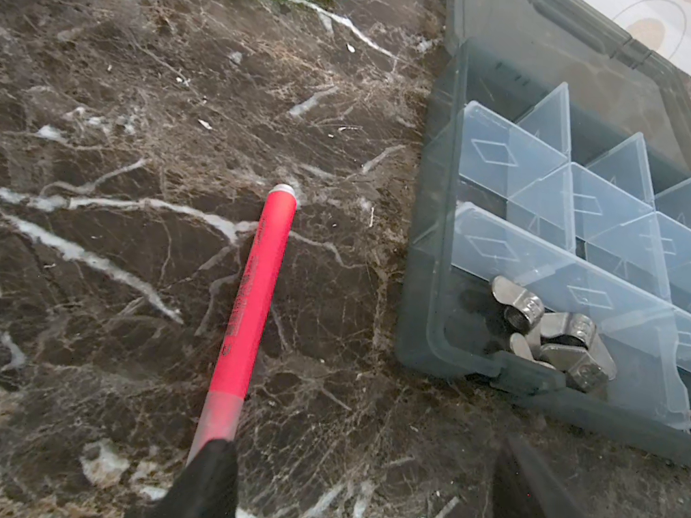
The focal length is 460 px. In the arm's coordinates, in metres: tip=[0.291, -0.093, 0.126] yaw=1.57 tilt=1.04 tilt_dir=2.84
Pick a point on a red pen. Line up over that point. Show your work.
Red pen: pixel (220, 418)
Going straight down, the gripper lands at: (229, 475)
Error right in the image ≈ -0.009 m
Error up in the image ≈ 0.018 m
Image right, in the arm's axes = (cos(yaw), sin(yaw)) = (cos(1.57), sin(1.57)) = (0.001, 1.000)
Image up, in the arm's axes = (-sin(yaw), cos(yaw)) = (-1.000, 0.001)
Move = error right · image right + error up · image up = -0.009 · (0.001, 1.000) + 0.018 · (-1.000, 0.001) = (-0.018, -0.009) m
Goal = tip + move = (0.291, -0.093) + (-0.018, -0.009) = (0.273, -0.102) m
Length of the move = √((-0.018)² + (-0.009)²) = 0.02012 m
Already lined up (within 0.02 m)? 0.02012 ≥ 0.02, so no
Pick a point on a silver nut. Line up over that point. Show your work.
Silver nut: pixel (525, 307)
Going straight down, the gripper lands at: (229, 475)
Error right in the image ≈ 0.156 m
Error up in the image ≈ 0.078 m
Image right, in the arm's axes = (cos(yaw), sin(yaw)) = (cos(1.57), sin(1.57)) = (0.001, 1.000)
Image up, in the arm's axes = (-sin(yaw), cos(yaw)) = (-1.000, 0.001)
Move = error right · image right + error up · image up = 0.156 · (0.001, 1.000) + 0.078 · (-1.000, 0.001) = (-0.078, 0.156) m
Goal = tip + move = (0.291, -0.093) + (-0.078, 0.156) = (0.213, 0.063) m
Length of the move = √((-0.078)² + 0.156²) = 0.174 m
Already lined up (within 0.02 m)? 0.174 ≥ 0.02, so no
